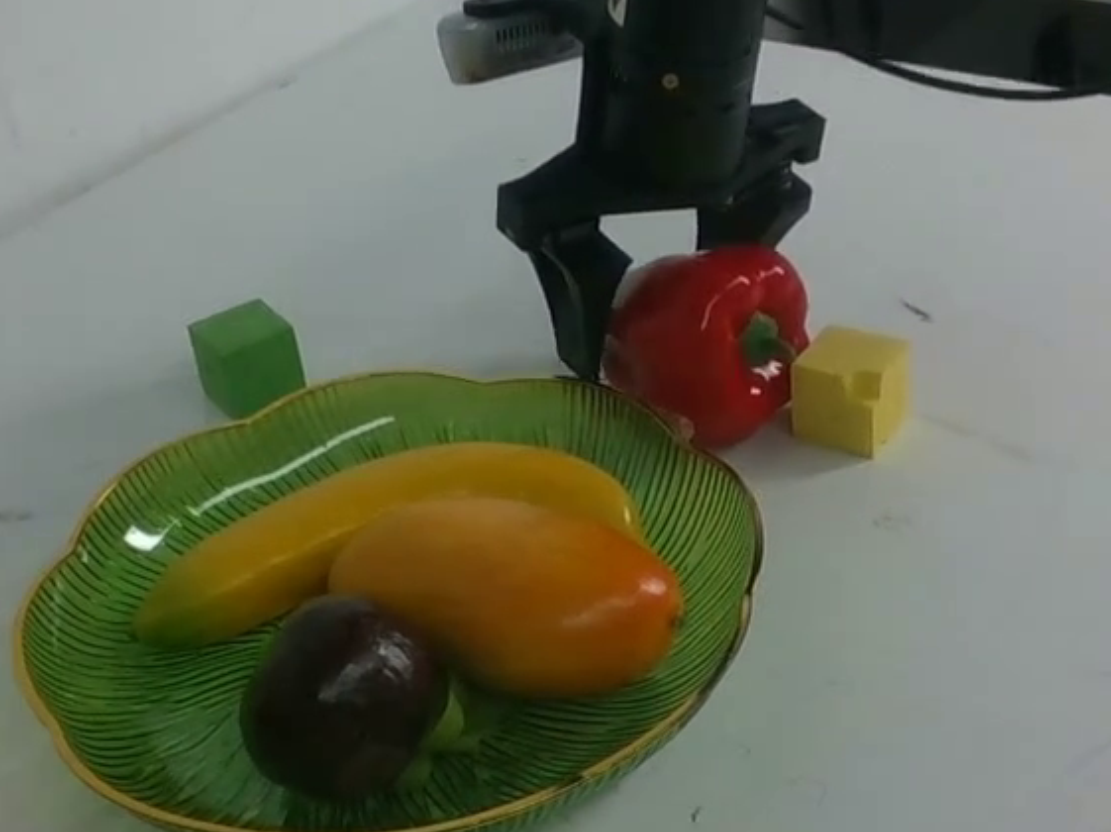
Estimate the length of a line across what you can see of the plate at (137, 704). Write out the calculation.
True span ≈ 23.3 cm
Edge pixels: (20, 612), (749, 612)
Apparent span = 749 − 20 = 729 px
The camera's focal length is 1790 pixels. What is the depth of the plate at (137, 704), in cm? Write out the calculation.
Depth = focal length × true span ÷ apparent span = 1790 × 23.3 ÷ 729 = 57.2 cm
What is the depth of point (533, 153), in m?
0.896
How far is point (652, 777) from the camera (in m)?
0.534
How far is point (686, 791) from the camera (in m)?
0.529
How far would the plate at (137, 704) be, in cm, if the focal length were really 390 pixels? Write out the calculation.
Depth = focal length × true span ÷ apparent span = 390 × 23.3 ÷ 729 = 12.5 cm
